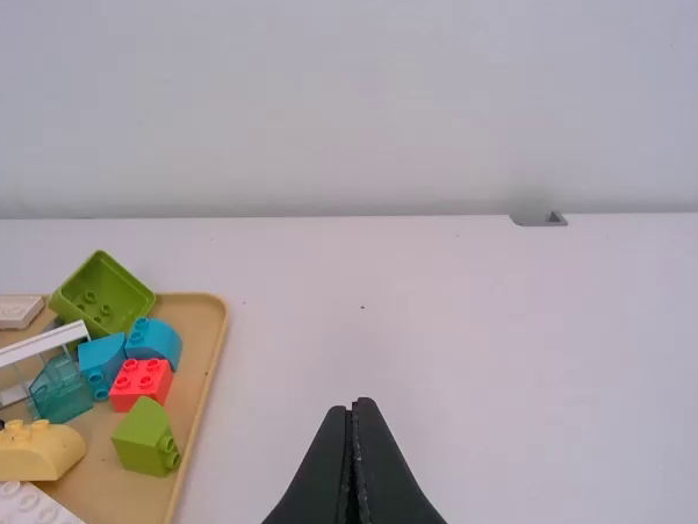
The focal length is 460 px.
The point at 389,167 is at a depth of 56 cm.
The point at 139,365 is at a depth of 32 cm.
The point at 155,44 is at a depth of 48 cm.
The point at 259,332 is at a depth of 38 cm.
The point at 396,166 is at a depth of 56 cm.
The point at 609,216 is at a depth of 56 cm.
